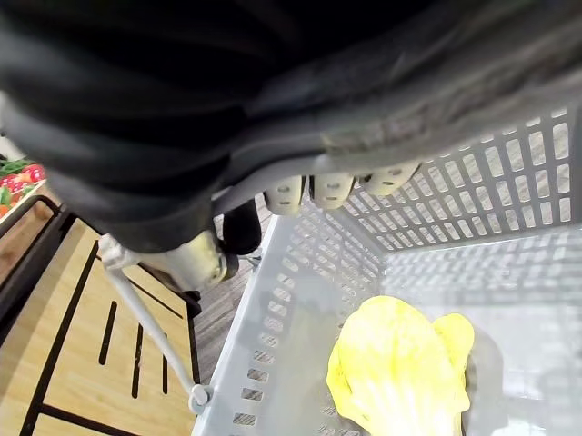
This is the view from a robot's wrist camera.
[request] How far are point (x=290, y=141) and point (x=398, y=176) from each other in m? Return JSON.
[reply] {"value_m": 0.042}
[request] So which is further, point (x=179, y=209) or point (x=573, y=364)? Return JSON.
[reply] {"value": "point (x=573, y=364)"}
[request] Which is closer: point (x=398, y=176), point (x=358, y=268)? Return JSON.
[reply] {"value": "point (x=398, y=176)"}
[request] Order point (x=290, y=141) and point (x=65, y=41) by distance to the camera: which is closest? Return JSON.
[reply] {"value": "point (x=65, y=41)"}
